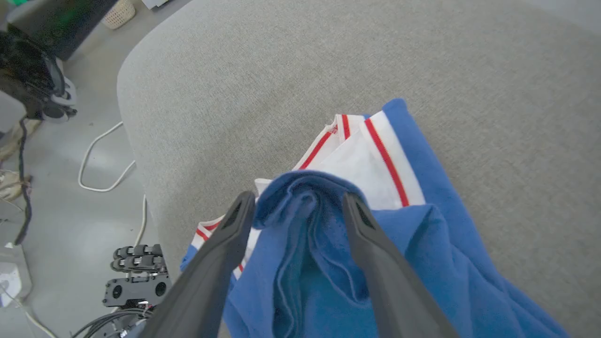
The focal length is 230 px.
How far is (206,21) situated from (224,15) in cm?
2.7

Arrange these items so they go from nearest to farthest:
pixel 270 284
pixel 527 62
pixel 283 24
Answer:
pixel 270 284, pixel 527 62, pixel 283 24

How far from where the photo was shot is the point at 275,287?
0.448ft

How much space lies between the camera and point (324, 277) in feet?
0.471

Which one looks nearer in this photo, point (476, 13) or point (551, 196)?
point (551, 196)

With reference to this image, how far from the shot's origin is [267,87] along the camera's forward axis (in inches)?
9.38

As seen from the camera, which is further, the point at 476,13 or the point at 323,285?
the point at 476,13

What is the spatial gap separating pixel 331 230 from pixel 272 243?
0.123 ft

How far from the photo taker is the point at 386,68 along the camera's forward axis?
21.0 centimetres

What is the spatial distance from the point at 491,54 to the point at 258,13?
25.6 centimetres

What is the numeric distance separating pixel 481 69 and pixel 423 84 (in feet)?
0.161

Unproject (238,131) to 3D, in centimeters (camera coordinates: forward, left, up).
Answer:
(22.7, 6.0, 3.6)

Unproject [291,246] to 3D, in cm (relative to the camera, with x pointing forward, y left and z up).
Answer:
(14.1, 0.5, -4.8)

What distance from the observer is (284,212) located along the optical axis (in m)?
0.143

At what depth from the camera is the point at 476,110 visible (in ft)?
0.579

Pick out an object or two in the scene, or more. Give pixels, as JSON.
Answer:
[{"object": "garment", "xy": [441, 225]}]

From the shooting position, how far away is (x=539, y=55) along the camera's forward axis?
0.183 meters

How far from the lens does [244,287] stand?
0.474ft
